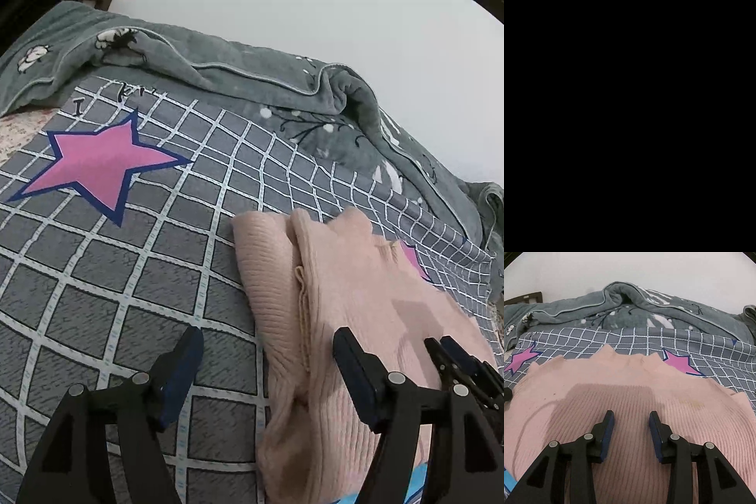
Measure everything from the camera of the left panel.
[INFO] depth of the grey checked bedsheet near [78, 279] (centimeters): 11.3
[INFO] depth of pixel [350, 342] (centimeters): 9.5
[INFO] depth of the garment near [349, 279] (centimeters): 17.9
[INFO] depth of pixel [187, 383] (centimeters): 8.5
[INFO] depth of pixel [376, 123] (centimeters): 36.8
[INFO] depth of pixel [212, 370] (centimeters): 11.3
